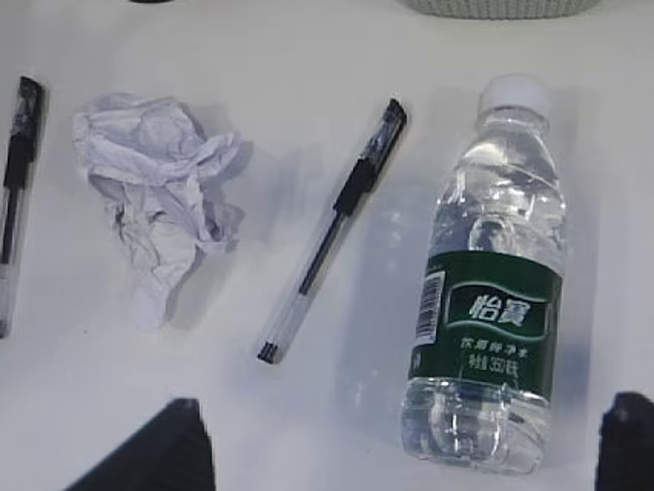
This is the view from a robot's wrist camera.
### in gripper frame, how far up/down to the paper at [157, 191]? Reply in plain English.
Move the gripper 4.2 centimeters down.

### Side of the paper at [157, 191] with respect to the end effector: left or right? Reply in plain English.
Confirmed: left.

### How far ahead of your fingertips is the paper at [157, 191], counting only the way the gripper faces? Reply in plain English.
23.5 centimeters from the fingertips.

